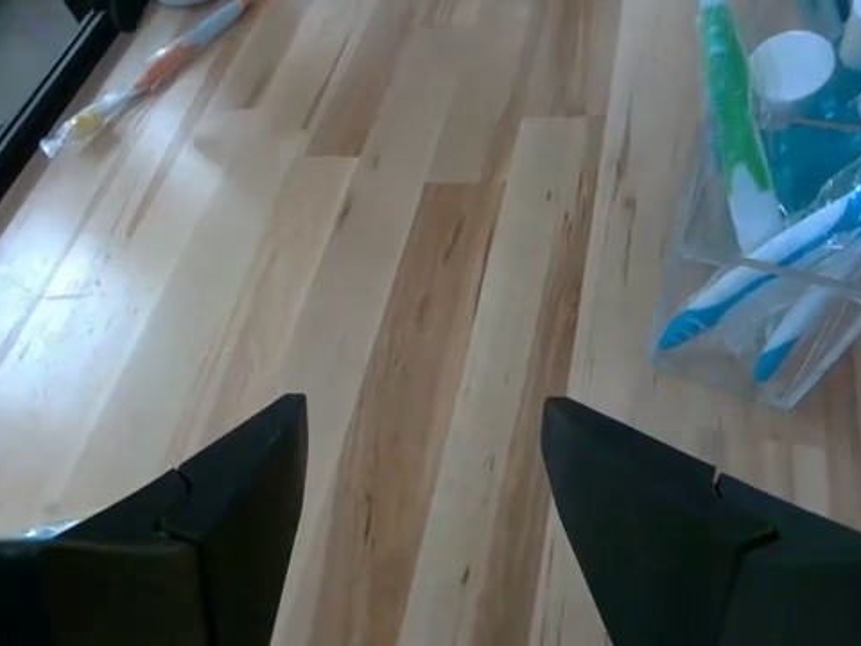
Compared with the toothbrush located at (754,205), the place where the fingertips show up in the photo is lower.
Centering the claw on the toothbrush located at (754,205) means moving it 11.1 cm right and 3.0 cm up.
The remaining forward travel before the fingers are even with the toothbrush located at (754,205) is 8.8 cm.
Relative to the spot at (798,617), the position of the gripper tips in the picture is higher.
